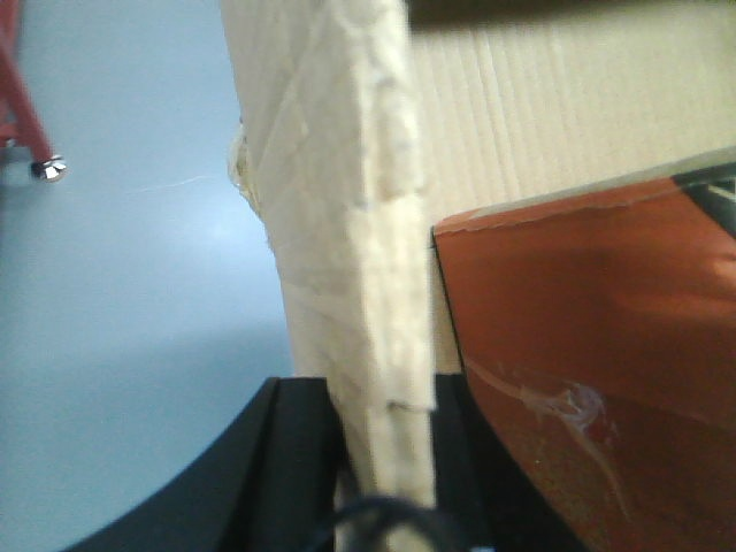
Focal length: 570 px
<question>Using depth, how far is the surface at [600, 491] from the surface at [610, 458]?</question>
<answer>2.4 cm</answer>
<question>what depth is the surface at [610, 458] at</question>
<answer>18.5 cm</answer>
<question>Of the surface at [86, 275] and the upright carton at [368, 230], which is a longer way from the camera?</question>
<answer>the surface at [86, 275]</answer>
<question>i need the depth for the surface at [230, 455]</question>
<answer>8.4 cm</answer>
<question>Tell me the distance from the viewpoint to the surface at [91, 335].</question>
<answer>108.9 cm</answer>
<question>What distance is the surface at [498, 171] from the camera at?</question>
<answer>26.6 cm</answer>
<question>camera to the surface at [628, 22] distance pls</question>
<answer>28.9 cm</answer>
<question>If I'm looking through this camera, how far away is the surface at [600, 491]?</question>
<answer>20.1 cm</answer>
